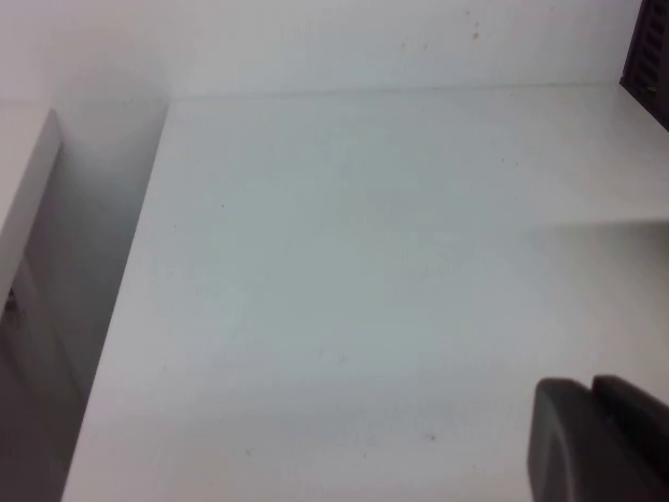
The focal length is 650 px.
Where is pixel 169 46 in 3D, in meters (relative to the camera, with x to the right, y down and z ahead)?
(-0.138, -0.171, 0.550)

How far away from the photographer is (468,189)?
18.61 inches

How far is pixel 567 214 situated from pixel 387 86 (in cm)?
22.2

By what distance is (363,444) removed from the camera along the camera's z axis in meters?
0.30

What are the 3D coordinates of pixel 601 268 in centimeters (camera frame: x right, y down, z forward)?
(16.3, 1.1, 40.2)

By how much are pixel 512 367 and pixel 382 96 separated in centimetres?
32.3

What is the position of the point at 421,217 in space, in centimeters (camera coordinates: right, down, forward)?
(6.0, -2.3, 44.6)

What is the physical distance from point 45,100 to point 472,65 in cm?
37.7

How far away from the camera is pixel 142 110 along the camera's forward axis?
1.917 feet

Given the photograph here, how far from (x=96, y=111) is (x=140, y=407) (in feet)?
1.15

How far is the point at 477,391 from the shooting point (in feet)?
1.08

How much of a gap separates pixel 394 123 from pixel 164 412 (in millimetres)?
326

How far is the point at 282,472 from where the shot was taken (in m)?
0.29

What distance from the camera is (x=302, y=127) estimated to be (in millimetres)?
545

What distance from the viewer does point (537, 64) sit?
1.944 ft

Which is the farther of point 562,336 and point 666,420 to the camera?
point 562,336

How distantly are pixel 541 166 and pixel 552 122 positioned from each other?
0.07 metres

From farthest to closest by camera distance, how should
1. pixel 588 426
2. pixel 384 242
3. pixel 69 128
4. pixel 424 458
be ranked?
pixel 69 128
pixel 384 242
pixel 424 458
pixel 588 426

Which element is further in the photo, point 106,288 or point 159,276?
point 106,288

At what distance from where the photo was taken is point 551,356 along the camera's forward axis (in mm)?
347

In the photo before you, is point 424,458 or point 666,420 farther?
point 424,458

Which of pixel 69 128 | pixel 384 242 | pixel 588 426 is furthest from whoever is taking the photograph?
pixel 69 128

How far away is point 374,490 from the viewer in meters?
0.29
